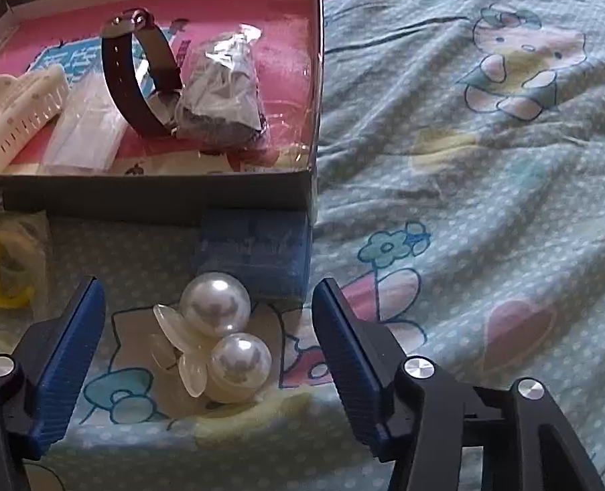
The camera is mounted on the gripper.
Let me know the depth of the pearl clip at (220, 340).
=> 131 mm from the camera.
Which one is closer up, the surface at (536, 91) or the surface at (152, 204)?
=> The nearer one is the surface at (152, 204).
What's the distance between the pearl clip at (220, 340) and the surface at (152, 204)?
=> Close to 66 mm.
